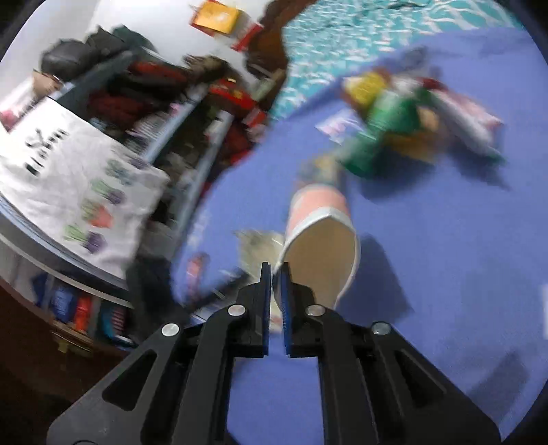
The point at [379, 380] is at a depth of 46mm.
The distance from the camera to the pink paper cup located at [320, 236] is 127mm.
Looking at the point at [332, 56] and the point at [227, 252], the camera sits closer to the point at [227, 252].
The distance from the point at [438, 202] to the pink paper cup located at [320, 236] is 121mm.
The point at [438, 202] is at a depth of 145mm.
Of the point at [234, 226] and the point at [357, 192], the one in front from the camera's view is the point at [357, 192].
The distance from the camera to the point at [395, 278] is 149mm.
